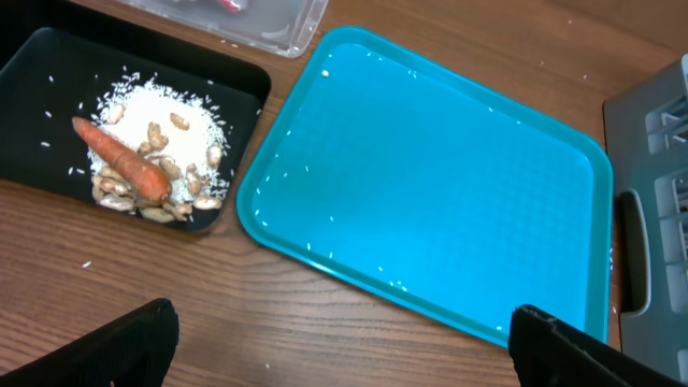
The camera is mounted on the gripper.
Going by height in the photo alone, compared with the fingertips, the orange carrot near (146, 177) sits higher.
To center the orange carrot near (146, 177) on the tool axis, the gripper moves 17 cm left and 5 cm down.
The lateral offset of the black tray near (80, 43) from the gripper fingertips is 28 cm left.
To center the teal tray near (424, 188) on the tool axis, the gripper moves 9 cm right and 10 cm down.
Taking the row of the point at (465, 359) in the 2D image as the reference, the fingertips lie above it.
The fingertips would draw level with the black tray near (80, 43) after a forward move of 33 cm.
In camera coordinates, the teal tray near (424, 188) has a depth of 40 cm.
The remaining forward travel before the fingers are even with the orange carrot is 20 cm.
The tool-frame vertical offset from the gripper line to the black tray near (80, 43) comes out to 5 cm up.
